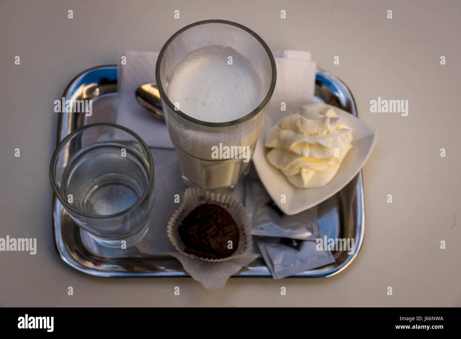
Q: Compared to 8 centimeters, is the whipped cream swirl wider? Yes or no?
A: No
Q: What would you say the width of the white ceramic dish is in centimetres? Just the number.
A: 9
